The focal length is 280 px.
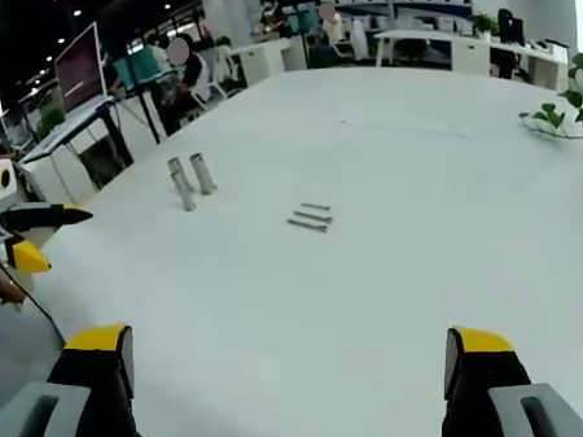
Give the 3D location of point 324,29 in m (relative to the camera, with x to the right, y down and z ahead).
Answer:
(0.549, -2.873, 3.462)

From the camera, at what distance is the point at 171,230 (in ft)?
1.186

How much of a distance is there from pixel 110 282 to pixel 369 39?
5.333 m

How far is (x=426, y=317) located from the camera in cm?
20.2

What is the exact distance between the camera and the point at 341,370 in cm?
18.6

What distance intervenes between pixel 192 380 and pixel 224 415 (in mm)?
44

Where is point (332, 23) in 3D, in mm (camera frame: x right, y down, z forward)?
(675, -2972, 3434)

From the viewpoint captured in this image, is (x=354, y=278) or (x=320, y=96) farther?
(x=320, y=96)

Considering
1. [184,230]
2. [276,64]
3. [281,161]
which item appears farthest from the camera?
[276,64]

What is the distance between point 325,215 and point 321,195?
0.043 meters

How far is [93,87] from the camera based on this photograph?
57.2cm

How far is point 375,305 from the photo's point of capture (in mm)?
224

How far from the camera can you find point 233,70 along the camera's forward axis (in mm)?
3230

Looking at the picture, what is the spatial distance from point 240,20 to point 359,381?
6192mm

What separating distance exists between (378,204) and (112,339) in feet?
1.000

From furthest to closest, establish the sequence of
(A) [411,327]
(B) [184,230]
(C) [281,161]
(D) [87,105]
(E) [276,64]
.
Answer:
(E) [276,64]
(D) [87,105]
(C) [281,161]
(B) [184,230]
(A) [411,327]

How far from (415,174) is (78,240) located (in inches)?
22.58

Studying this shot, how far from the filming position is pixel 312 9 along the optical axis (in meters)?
3.254

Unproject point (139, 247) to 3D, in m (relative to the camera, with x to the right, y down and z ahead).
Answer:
(-0.214, 0.042, 0.345)

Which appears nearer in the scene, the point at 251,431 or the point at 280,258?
the point at 251,431

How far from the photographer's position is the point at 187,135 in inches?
26.53

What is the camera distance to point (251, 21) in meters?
4.532

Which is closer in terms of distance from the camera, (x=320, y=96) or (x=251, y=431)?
(x=251, y=431)
